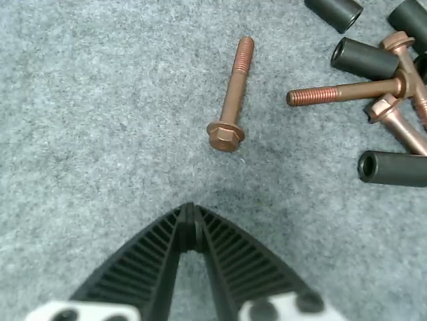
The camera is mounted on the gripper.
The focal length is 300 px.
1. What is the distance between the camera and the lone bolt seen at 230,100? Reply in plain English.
The camera is 16.8 centimetres from the lone bolt seen at 230,100.
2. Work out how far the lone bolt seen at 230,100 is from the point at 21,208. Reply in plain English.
I get 12.1 centimetres.
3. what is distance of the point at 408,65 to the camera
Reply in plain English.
It's roughly 18.5 centimetres from the lens.
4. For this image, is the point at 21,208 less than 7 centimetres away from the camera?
No.
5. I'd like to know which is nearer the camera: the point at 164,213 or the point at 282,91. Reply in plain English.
Pretty sure it's the point at 164,213.
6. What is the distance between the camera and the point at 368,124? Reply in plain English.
Roughly 18.4 centimetres.
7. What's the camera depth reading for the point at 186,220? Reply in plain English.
11.9 centimetres from the camera.
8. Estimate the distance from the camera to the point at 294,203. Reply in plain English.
Maybe 16.5 centimetres.
